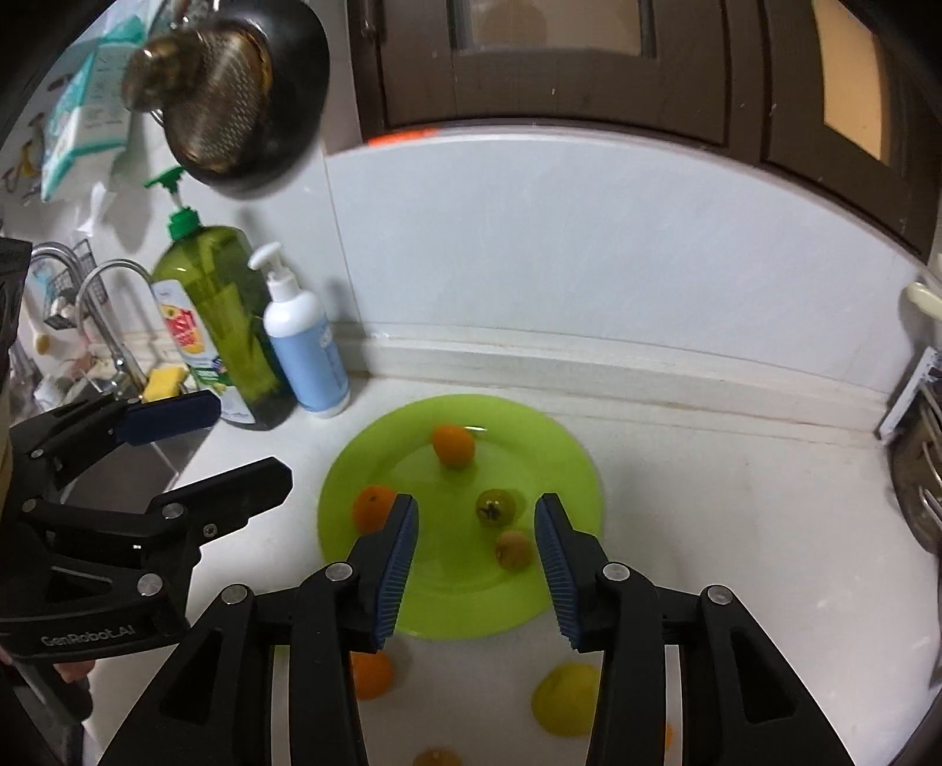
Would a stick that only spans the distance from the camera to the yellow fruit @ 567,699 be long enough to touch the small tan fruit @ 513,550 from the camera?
no

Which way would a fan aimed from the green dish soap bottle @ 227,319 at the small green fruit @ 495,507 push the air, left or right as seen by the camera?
right

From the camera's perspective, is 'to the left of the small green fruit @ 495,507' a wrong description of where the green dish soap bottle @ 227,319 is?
no

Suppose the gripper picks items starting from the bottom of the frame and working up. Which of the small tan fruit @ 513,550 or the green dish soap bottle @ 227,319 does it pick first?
the small tan fruit

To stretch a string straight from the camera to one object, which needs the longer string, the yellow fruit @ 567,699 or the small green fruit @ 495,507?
the small green fruit

